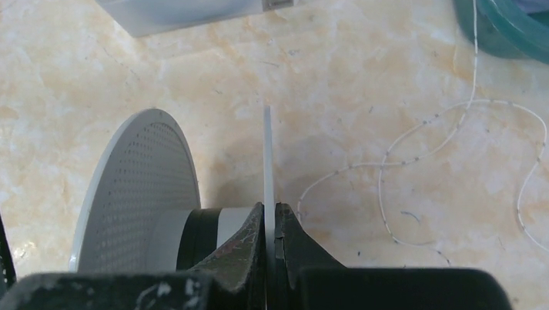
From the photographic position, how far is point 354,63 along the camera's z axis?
317 millimetres

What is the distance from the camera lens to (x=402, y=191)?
301 millimetres

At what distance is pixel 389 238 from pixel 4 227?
0.358m

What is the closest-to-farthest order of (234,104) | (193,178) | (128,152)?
1. (128,152)
2. (193,178)
3. (234,104)

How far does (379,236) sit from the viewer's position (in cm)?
29.8

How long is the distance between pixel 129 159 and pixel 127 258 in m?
0.044

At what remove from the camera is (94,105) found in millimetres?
323

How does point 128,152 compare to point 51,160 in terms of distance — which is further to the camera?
point 51,160

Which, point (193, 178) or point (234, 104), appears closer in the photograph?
point (193, 178)

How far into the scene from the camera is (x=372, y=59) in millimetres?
317

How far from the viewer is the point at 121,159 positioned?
14.2cm

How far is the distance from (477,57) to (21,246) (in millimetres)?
465

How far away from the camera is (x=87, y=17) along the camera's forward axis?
0.334 m

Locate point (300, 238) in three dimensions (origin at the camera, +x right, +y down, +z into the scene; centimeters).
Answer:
(0.8, 2.6, 10.1)

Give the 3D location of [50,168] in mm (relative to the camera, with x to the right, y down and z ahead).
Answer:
(-211, 13, 317)

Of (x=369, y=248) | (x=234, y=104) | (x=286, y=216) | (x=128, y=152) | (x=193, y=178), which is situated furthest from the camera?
(x=234, y=104)

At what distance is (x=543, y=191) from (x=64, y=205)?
44.5 centimetres

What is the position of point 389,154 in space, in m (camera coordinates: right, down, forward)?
(0.107, -0.001, 0.306)

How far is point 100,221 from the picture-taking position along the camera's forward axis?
126mm

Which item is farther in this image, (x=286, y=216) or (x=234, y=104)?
(x=234, y=104)

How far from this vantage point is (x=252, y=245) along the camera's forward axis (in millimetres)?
95

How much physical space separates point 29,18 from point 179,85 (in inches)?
6.56

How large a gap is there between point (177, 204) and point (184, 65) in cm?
16.3
